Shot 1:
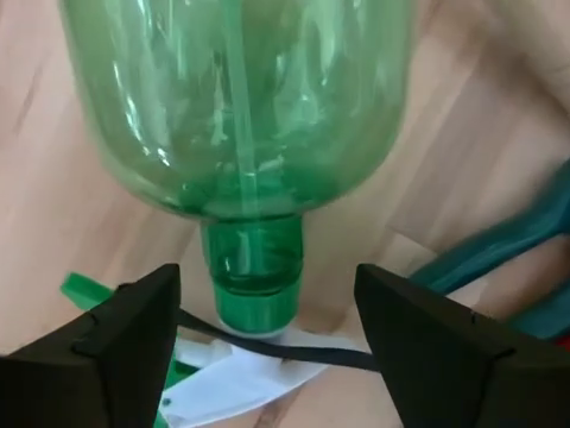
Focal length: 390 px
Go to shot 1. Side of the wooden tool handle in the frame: right.
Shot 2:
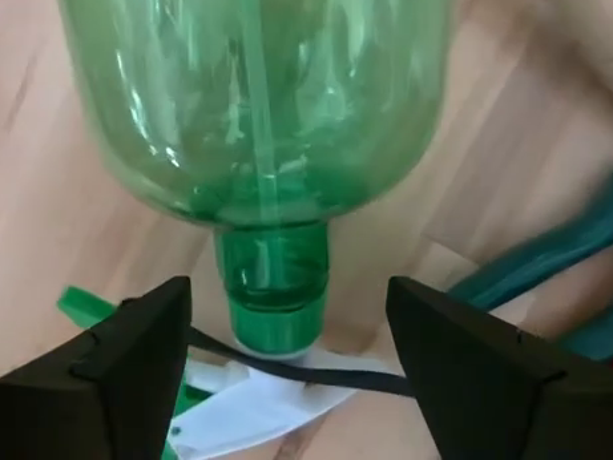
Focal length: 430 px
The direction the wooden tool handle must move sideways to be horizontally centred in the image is left.
